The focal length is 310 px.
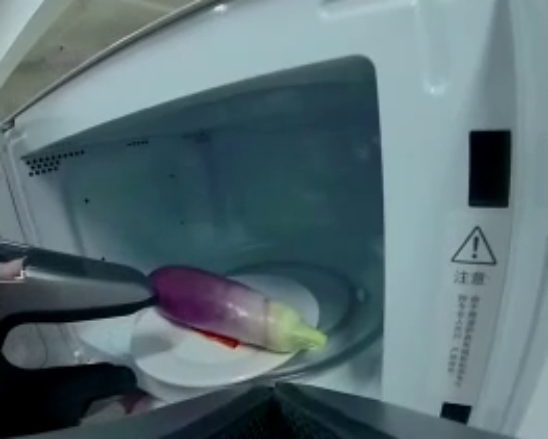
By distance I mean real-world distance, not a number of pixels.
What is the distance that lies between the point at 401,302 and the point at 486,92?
79mm

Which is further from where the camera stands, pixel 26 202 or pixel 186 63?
pixel 26 202

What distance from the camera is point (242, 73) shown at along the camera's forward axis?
0.113 metres

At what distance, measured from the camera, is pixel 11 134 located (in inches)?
8.63

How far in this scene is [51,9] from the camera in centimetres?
177.0

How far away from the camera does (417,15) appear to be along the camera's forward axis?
8.1 cm

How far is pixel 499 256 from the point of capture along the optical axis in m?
0.089

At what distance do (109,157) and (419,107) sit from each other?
31.7 centimetres

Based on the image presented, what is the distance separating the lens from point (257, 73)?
0.362 feet

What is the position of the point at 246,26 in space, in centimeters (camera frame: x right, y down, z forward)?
(-1.0, -7.1, 10.5)

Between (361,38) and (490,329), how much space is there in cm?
10.8

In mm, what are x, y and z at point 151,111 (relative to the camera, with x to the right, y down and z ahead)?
(-63, -56, 152)

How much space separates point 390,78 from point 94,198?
12.19 inches

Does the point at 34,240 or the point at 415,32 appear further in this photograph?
the point at 34,240

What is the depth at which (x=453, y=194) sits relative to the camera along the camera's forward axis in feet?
0.304

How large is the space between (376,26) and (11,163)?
0.957 ft

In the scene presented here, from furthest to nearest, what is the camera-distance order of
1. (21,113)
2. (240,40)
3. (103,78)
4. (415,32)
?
1. (21,113)
2. (103,78)
3. (240,40)
4. (415,32)

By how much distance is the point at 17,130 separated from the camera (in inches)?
8.40

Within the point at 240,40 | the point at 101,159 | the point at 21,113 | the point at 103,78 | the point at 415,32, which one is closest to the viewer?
the point at 415,32

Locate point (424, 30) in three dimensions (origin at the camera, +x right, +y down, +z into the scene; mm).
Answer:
(45, -57, 81)

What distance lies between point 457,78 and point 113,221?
0.344 meters

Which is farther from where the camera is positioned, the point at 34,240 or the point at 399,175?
the point at 34,240

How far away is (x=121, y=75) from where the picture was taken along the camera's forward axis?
141 millimetres
